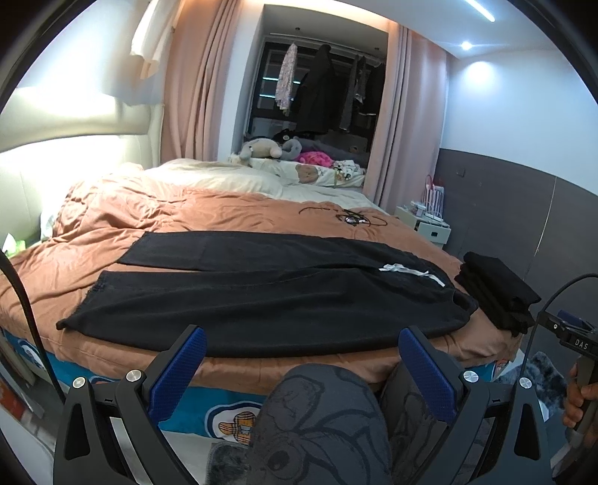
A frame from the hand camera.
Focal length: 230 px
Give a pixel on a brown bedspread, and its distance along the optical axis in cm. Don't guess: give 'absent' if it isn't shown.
column 130, row 216, 64.6 cm
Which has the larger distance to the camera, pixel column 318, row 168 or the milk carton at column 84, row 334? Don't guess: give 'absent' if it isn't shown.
absent
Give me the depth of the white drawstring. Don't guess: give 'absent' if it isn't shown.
61.3 cm.
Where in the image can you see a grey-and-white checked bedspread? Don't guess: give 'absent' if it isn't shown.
absent
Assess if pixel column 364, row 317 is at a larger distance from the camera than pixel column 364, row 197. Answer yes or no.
No.
